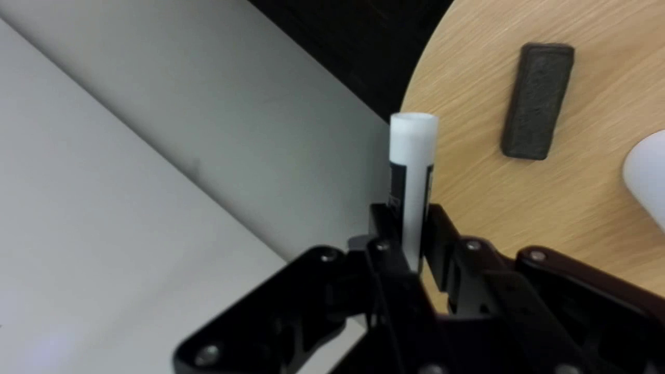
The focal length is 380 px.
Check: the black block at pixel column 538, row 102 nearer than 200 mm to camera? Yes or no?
no
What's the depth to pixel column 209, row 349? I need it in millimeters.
roughly 83 mm
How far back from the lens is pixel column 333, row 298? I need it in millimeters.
roughly 118 mm
